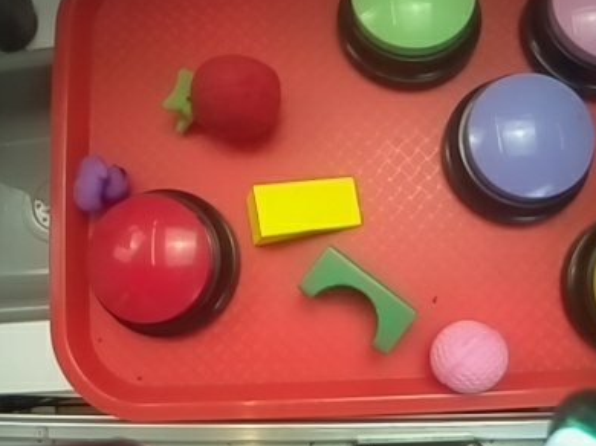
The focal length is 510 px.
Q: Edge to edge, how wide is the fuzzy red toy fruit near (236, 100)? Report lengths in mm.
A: 45 millimetres
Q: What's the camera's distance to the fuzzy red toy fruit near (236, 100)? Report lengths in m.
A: 0.281 metres
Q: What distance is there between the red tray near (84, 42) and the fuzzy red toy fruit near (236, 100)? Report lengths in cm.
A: 12.0 centimetres
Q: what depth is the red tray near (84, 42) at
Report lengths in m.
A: 0.307 metres
